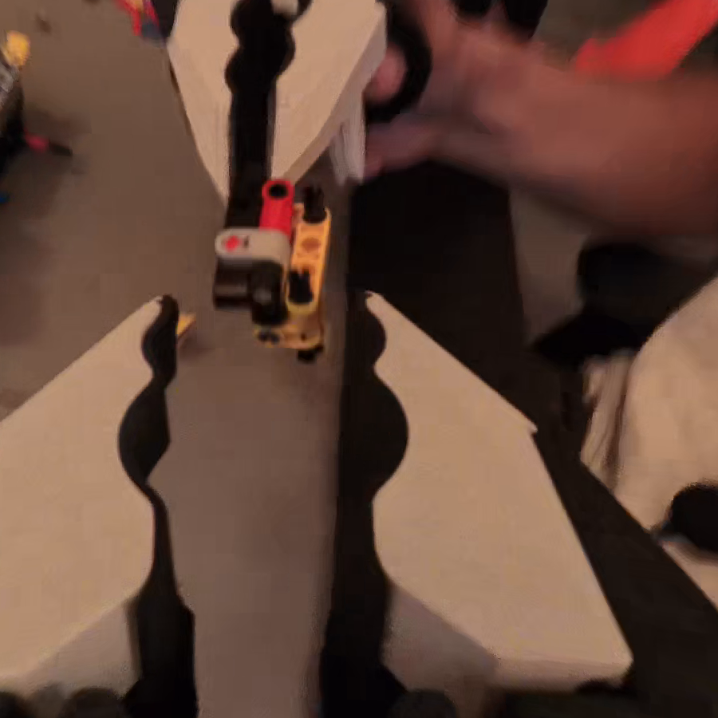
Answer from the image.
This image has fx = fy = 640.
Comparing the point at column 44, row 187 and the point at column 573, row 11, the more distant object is the point at column 573, row 11.
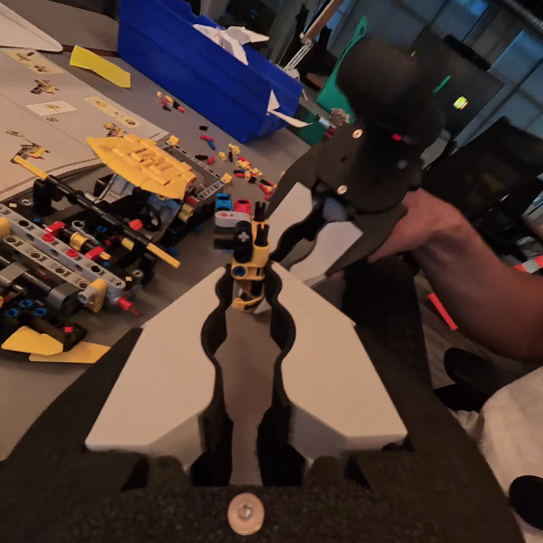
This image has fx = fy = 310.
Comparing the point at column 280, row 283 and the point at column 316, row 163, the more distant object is the point at column 316, row 163.
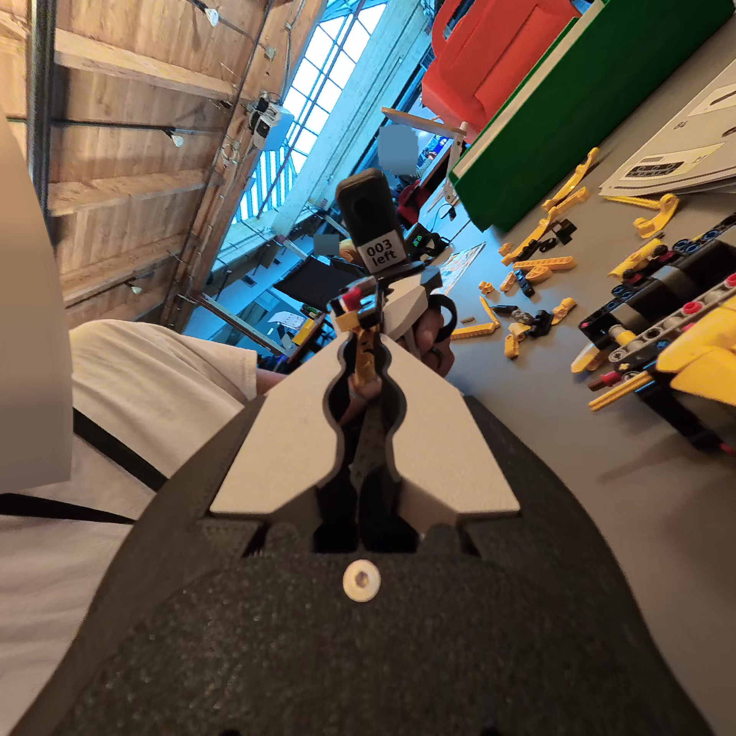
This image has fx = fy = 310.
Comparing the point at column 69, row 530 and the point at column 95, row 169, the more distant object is the point at column 95, row 169.
